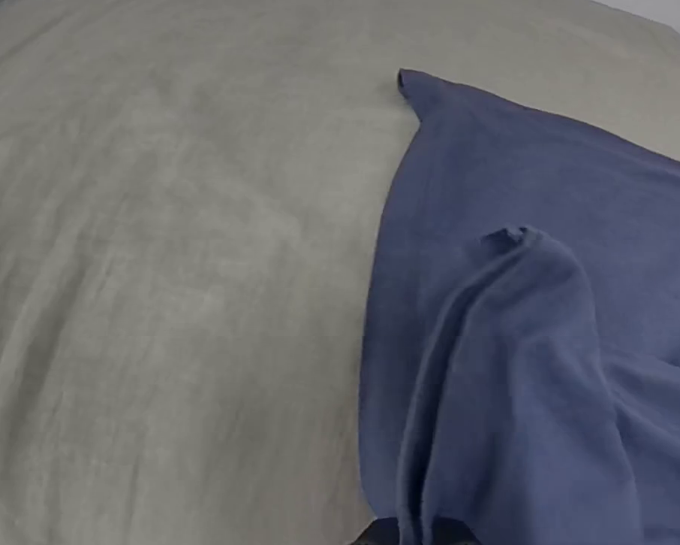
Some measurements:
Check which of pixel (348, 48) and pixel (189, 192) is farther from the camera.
pixel (348, 48)
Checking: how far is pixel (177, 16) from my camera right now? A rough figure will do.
39 cm
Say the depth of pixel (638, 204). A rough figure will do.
23 cm
